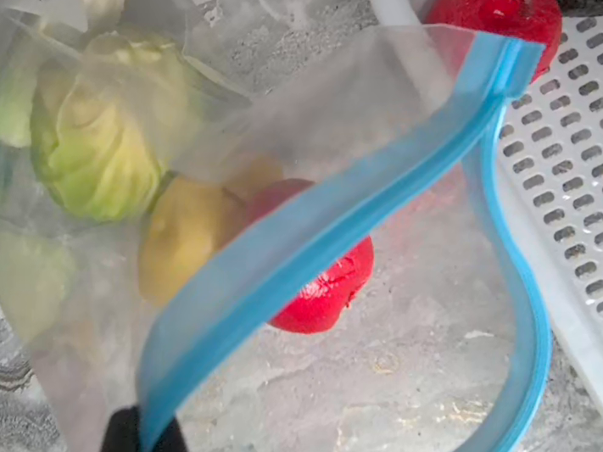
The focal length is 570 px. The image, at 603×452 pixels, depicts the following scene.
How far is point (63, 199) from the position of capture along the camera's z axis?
0.274 metres

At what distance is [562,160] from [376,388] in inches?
6.02

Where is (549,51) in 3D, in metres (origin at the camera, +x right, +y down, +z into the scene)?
(0.113, -0.080, 0.302)

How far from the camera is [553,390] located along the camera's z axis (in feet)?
1.190

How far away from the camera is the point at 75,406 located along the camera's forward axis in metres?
0.352

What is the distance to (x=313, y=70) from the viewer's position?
0.336 meters

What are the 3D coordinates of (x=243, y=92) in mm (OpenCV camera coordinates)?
(-36, -76, 344)

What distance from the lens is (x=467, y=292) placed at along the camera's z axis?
0.359 meters

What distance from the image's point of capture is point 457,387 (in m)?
0.361

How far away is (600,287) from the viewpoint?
360 millimetres

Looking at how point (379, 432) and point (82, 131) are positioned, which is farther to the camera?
point (379, 432)

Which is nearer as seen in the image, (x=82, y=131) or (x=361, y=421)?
(x=82, y=131)

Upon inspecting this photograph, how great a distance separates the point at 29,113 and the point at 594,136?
0.302 m

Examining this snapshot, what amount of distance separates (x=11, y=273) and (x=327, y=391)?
0.203 metres

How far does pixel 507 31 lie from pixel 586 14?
0.185 feet

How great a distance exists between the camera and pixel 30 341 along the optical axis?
348mm
